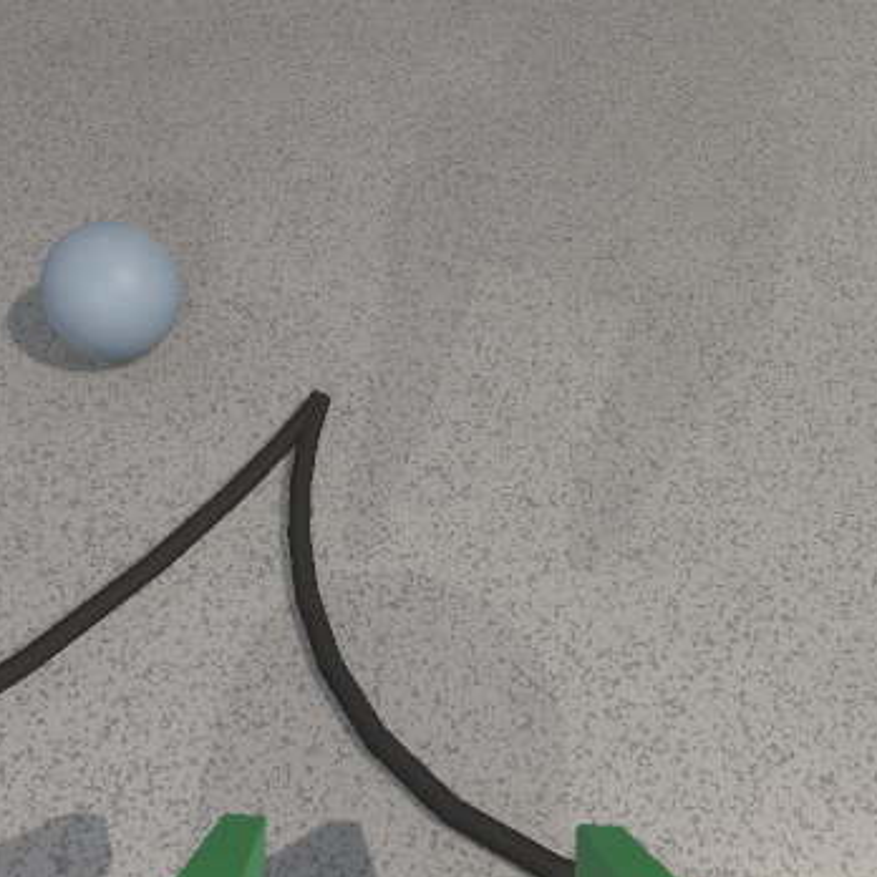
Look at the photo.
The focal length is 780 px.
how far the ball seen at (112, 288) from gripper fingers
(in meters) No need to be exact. Distance from the claw tips to the ball seen at (112, 288) is estimated at 0.17 meters.
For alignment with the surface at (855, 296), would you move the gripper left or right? The side of the gripper that the surface at (855, 296) is on is the right.
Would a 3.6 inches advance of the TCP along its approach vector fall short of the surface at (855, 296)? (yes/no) yes
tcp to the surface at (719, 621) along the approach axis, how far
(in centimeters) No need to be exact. The along-axis distance from the fingertips to the surface at (719, 621) works out to 9 centimeters.
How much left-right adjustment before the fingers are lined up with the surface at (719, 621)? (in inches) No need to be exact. Taken left-right from the claw, the surface at (719, 621) is located 3 inches right.
